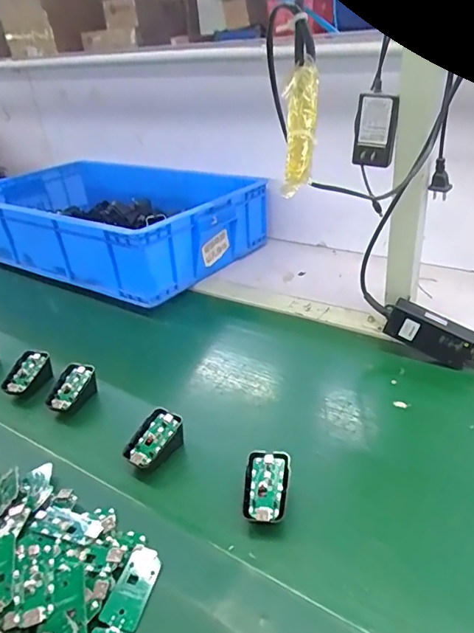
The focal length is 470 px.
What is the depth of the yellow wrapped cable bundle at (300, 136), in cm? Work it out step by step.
Endpoints: (295, 66), (294, 195)
True span ~ 7.0 cm
Span in the image = sqrt((295 - 294)**2 + (195 - 66)**2) = 129 px
Depth = focal length * true span / span in the image = 470 * 7.0 / 129 = 25.5 cm
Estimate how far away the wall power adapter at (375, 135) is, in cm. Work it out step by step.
Endpoints: (380, 92), (369, 167)
True span ~ 9.3 cm
Span in the image = sqrt((380 - 369)**2 + (167 - 92)**2) = 76 px
Depth = focal length * true span / span in the image = 470 * 9.3 / 76 = 57.5 cm
